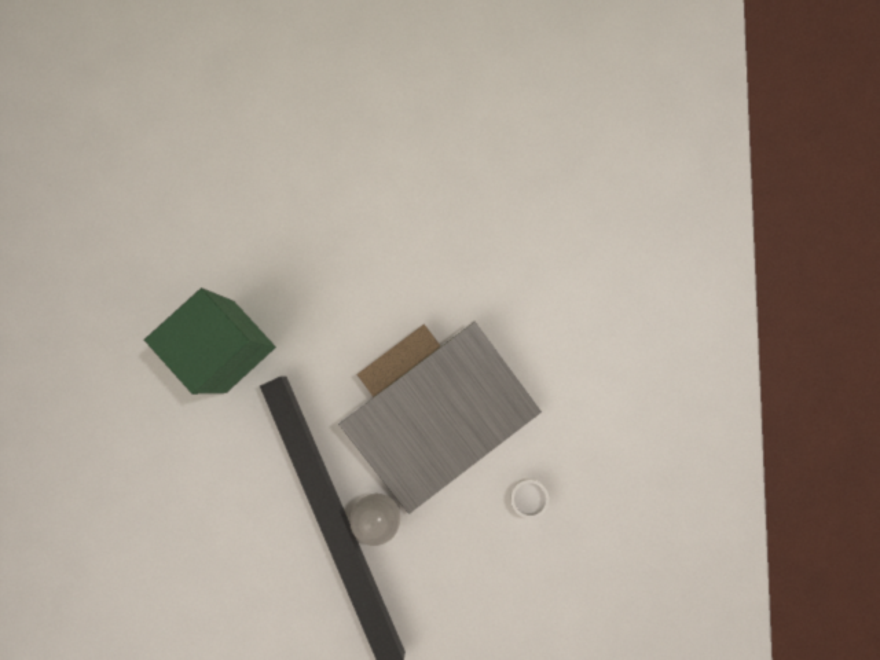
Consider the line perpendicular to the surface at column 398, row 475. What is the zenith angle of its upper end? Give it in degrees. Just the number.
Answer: 10
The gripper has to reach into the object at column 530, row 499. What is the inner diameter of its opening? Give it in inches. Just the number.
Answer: 1.0
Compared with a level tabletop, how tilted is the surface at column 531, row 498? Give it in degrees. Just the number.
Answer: 0
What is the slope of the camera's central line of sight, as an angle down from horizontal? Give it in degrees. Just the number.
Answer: 84
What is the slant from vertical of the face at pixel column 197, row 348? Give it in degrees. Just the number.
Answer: 90
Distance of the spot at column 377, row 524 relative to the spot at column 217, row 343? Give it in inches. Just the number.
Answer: 7.1
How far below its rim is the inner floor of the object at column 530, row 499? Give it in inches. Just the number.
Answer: 0.4
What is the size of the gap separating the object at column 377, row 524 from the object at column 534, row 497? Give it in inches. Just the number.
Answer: 3.5
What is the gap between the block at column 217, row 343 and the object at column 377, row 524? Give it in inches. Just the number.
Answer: 5.5
